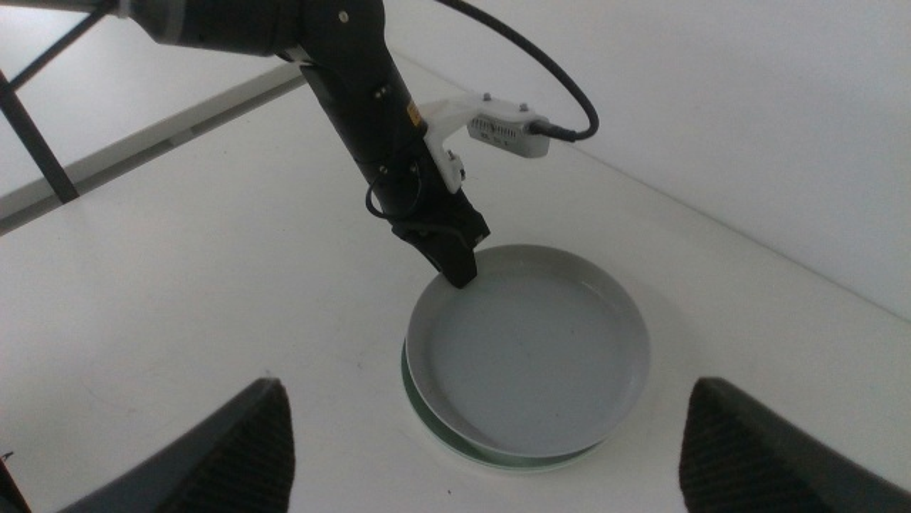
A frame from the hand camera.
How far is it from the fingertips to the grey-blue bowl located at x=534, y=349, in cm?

43.1 cm

